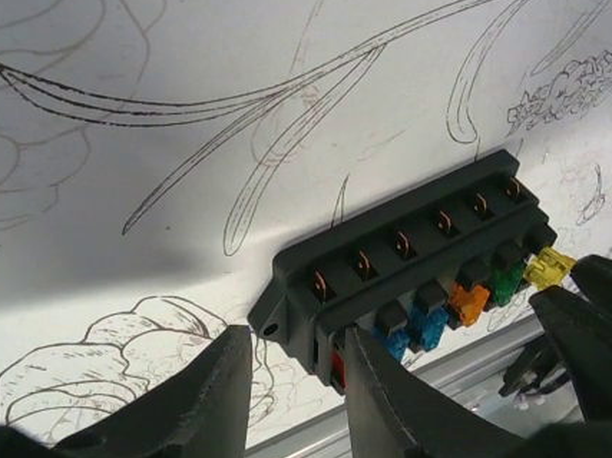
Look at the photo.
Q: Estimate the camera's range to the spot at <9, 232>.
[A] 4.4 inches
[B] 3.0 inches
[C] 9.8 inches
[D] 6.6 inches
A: A
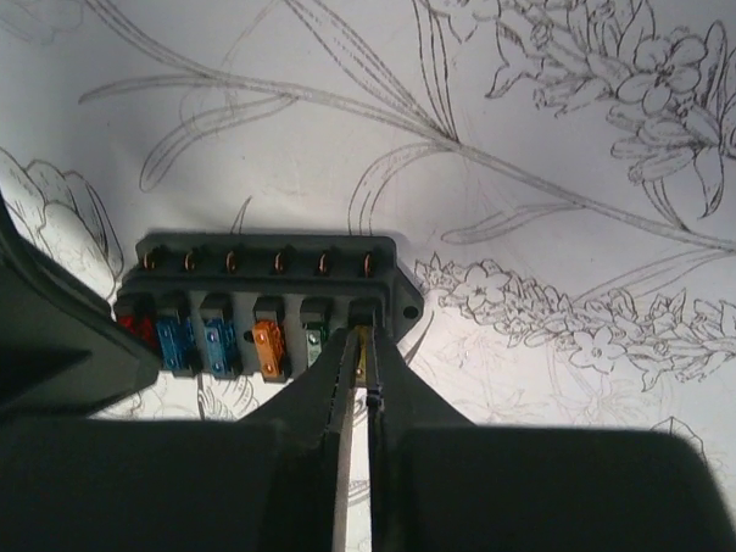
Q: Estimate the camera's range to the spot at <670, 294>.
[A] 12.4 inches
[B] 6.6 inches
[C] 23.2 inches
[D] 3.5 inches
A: B
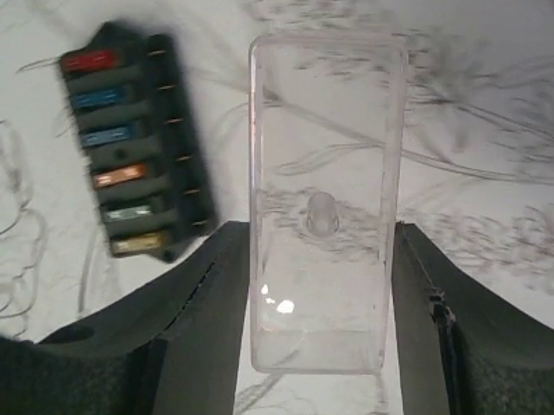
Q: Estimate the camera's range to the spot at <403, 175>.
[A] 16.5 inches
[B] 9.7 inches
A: B
